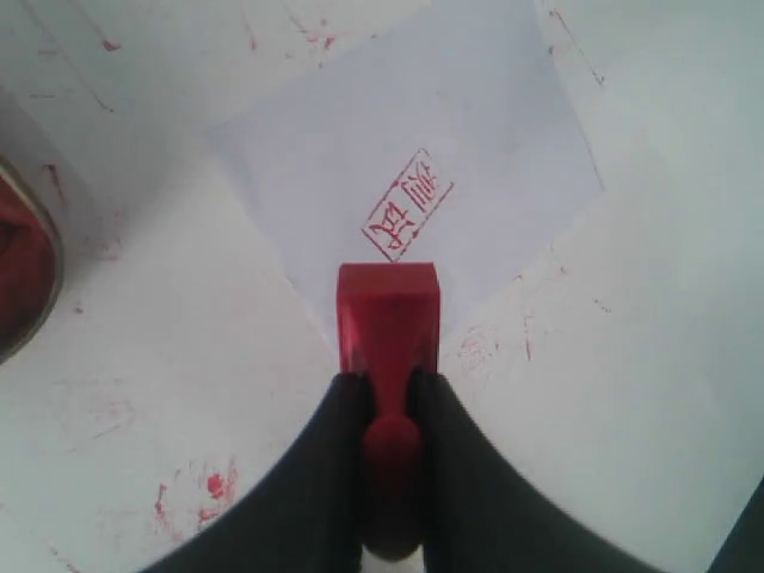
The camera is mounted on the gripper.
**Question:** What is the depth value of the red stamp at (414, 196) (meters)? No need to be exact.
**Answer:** Estimated at 0.21 m.

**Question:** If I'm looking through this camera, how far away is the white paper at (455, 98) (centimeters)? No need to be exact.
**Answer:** About 22 cm.

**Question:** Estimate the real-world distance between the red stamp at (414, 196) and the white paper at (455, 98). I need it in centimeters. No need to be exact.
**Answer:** roughly 4 cm

